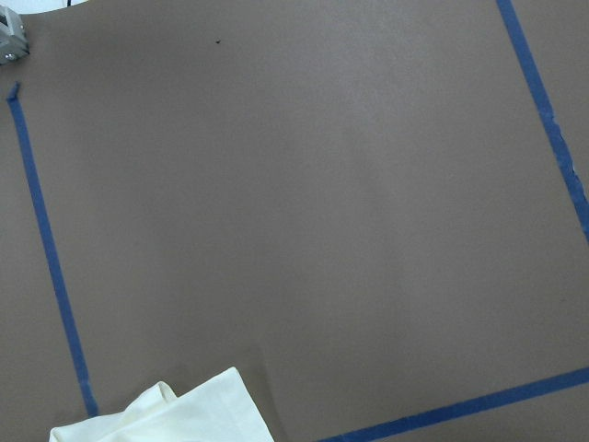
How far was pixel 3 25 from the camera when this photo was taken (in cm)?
34.1

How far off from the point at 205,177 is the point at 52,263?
147 mm

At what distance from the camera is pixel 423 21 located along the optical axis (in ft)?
1.064

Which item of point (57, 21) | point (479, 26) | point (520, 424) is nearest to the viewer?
point (520, 424)

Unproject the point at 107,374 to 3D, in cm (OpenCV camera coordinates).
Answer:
(-15.0, 12.3, 33.8)

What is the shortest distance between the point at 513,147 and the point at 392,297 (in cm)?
14.0

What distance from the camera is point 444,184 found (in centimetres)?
31.3

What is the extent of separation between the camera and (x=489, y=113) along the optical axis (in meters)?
0.312

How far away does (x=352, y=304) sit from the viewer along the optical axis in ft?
1.033

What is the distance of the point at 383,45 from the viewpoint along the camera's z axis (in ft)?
1.074

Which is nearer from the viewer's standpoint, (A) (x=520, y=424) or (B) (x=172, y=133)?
(A) (x=520, y=424)

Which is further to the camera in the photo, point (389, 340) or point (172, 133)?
point (172, 133)

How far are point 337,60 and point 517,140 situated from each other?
14.7 cm

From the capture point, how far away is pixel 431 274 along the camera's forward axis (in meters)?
0.309

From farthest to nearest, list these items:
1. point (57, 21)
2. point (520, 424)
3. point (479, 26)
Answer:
point (57, 21), point (479, 26), point (520, 424)

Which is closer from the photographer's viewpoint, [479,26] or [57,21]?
[479,26]

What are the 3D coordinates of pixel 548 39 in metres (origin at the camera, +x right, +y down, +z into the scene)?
(0.186, -0.132, 0.310)

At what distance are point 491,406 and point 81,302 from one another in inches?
12.62

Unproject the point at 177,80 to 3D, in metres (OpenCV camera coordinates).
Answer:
(-0.097, -0.114, 0.349)

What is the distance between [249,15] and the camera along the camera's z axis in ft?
1.131

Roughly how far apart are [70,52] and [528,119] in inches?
14.72

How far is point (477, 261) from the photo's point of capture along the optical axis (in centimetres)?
30.5

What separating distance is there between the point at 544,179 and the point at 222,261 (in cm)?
24.4
